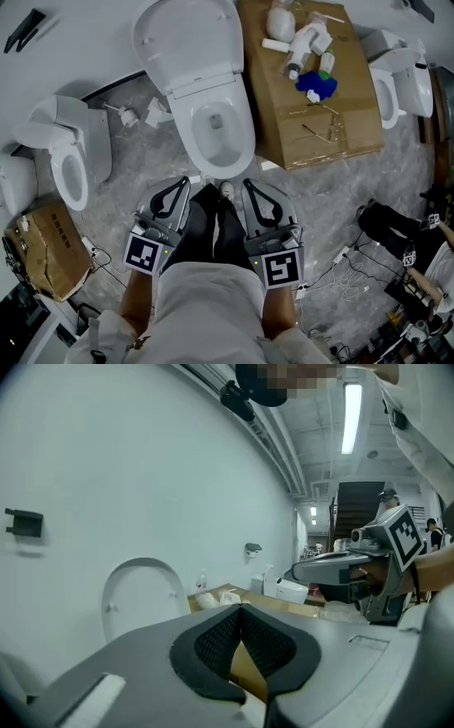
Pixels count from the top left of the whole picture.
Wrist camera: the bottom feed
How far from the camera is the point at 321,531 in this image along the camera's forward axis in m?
4.250

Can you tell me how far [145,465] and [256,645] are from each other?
33.48 inches

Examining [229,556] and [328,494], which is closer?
[229,556]

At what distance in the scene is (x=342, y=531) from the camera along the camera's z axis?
3.033 metres

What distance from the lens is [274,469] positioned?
2091 millimetres

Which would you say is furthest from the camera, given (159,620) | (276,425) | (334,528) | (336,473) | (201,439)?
(334,528)

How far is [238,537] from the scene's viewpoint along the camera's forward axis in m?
1.273

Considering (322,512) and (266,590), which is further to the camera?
(322,512)

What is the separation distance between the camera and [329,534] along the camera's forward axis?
3481mm

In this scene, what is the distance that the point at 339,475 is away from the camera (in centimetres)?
189.3

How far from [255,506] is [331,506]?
3.635 m

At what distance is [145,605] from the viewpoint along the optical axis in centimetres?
41.4

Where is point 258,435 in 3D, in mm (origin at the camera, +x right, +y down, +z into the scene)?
(408, -1495, 1300)

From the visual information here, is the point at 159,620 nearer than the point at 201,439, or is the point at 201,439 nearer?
the point at 159,620

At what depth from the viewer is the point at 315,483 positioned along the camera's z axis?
226.1 centimetres

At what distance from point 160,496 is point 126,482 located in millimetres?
201

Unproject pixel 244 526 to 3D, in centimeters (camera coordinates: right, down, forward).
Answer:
(19.0, -21.3, 134.5)

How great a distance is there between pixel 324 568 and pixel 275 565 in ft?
7.608

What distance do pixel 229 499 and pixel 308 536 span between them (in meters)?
5.046

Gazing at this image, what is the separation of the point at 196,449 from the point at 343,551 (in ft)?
3.483

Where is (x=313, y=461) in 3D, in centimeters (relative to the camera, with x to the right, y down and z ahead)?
(172.6, -170.7, 187.0)

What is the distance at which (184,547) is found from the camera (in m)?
0.805

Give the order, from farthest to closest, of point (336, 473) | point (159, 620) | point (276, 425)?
point (336, 473) > point (276, 425) > point (159, 620)
